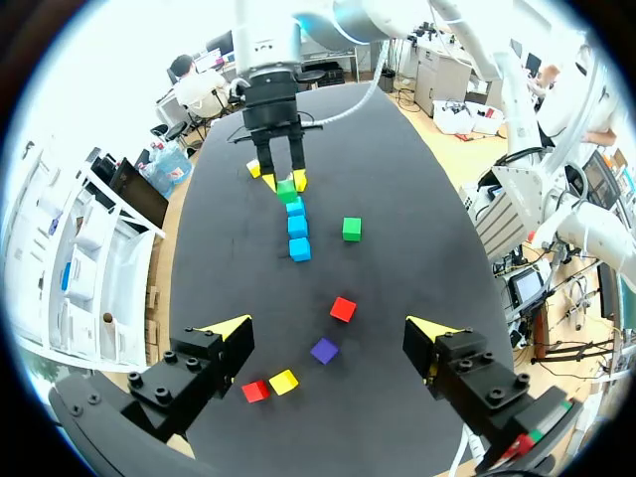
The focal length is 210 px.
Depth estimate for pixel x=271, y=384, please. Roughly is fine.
0.26 m.
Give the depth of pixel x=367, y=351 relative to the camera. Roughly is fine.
0.29 m.
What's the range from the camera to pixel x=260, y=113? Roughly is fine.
0.20 m.
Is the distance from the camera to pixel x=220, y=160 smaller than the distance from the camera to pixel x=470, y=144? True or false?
True.
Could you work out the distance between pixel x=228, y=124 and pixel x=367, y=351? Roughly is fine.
0.85 m.
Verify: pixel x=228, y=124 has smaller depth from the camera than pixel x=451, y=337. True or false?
False.
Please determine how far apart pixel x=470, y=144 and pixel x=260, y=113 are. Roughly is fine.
2.07 m.
